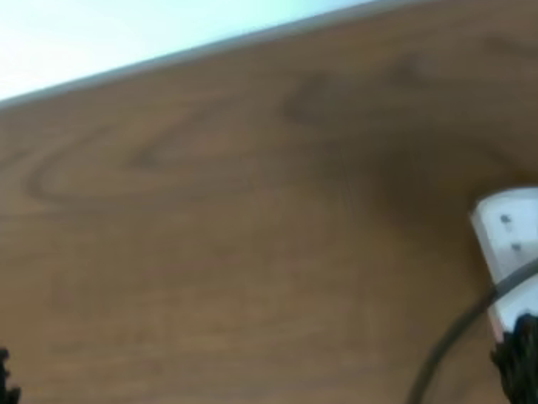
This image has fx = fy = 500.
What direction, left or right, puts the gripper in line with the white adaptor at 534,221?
right
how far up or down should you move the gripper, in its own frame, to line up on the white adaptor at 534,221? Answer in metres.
0.07 down
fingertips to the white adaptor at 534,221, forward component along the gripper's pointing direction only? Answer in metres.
0.20
